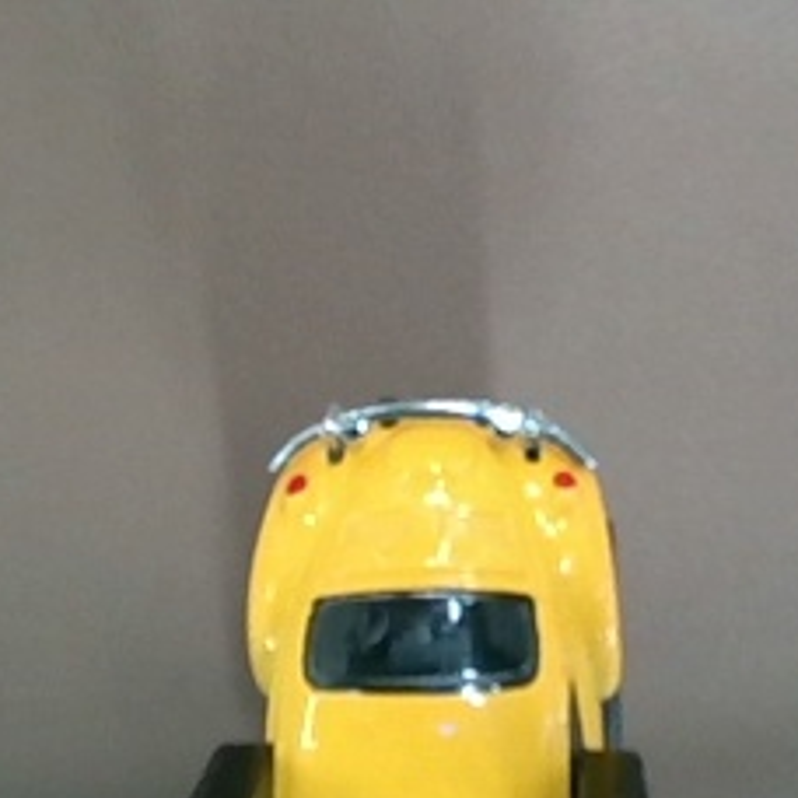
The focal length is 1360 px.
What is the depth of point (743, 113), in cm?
23.7
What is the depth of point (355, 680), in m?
0.15
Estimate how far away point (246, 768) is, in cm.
15.1
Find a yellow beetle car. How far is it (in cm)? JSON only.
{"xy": [432, 575], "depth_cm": 15.3}
